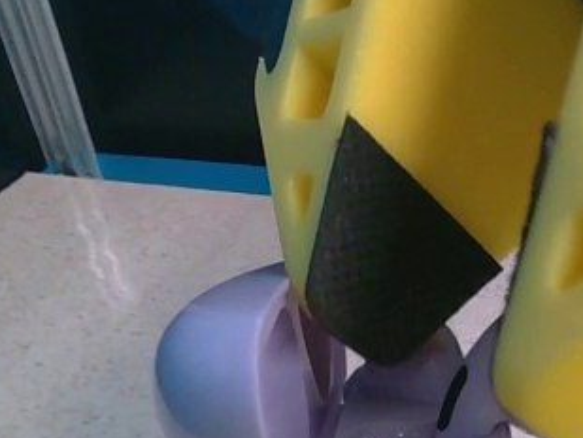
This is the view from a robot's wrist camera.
### How much farther off is the point at (82, 14) than the point at (478, 63)? [cm]
69.8

### Between the point at (82, 14) and the lavender earbud located at (466, 403), how far is it? [cm]
77.7

### Depth reading at the lavender earbud located at (466, 403)? [cm]
7.3

### Is the point at (155, 117) at less than 100cm from the camera? Yes or no?
yes

### Is the point at (338, 14) or the point at (116, 304) the nearer one?
point at (338, 14)

### For this image, determine the depth of the point at (100, 48). [cm]
79.8

### Can you tell if the point at (512, 240) is more than 4cm away from the camera? Yes or no?
yes

